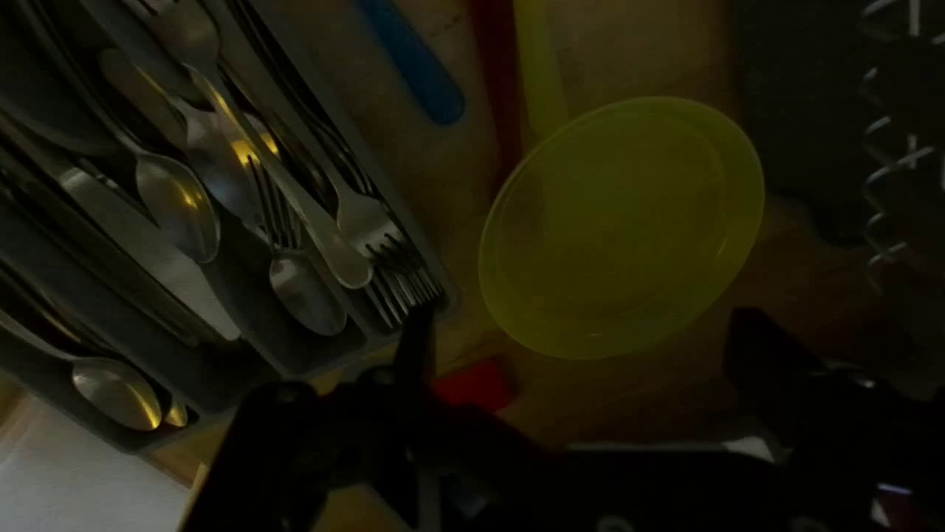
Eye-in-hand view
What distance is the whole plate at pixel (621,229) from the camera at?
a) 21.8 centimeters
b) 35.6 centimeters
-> b
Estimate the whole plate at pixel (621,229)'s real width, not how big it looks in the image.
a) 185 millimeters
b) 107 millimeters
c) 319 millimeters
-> a
